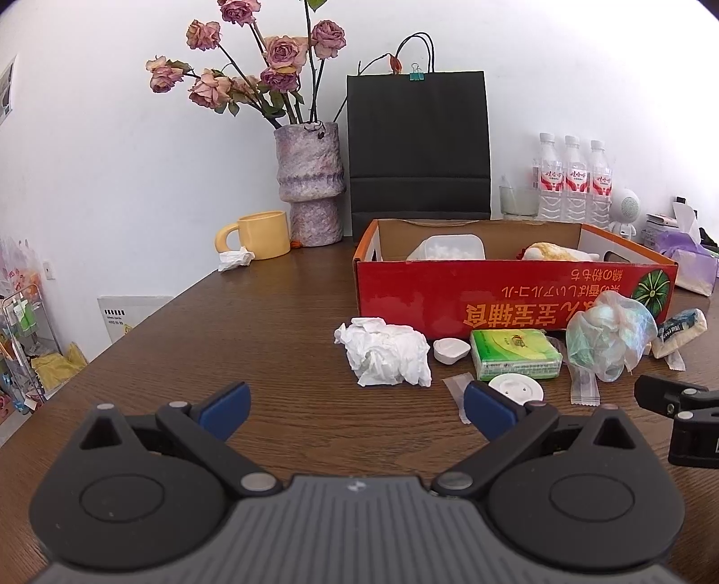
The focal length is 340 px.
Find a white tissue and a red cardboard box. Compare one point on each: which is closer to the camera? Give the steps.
White tissue: pixel (385, 353), depth ≈ 23.4 cm
Red cardboard box: pixel (443, 298), depth ≈ 26.1 cm
Comparison: 23.4 < 26.1
Closer to the camera: white tissue
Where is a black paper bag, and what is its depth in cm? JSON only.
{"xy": [418, 139], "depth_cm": 53.7}
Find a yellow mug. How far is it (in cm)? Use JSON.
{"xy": [263, 234], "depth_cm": 58.0}
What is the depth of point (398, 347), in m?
0.237
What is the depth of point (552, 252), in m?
0.325
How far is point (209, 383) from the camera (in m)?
0.254
